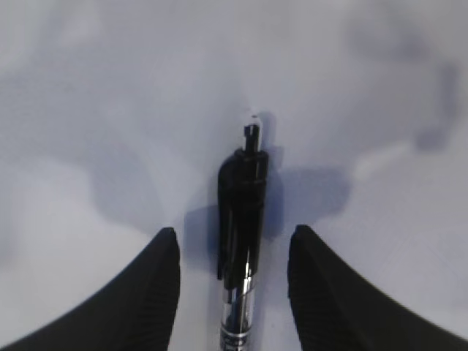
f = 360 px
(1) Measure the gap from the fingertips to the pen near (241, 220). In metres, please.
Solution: The gap is 0.007 metres.
